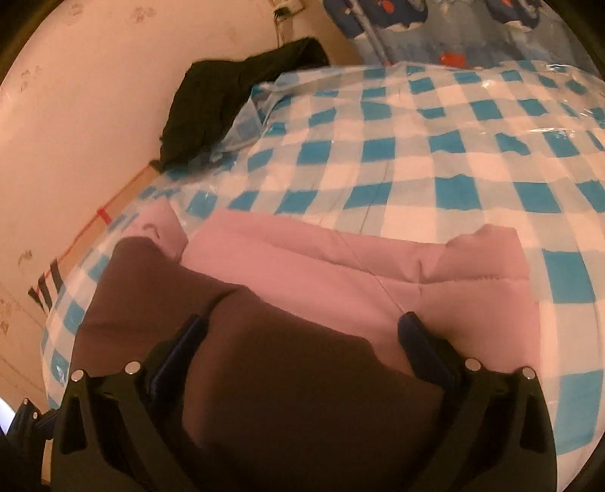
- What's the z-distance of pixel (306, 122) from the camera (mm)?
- 431 millimetres from the camera.
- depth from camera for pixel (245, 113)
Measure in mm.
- Pixel (245, 113) sits about 534 millimetres away.
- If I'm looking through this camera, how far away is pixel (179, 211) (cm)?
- About 42.6 centimetres.
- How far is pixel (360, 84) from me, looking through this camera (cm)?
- It's 44.3 centimetres away.
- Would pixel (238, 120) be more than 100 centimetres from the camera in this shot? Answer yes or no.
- No.
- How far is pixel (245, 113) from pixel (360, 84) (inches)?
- Best guess: 12.2 inches.
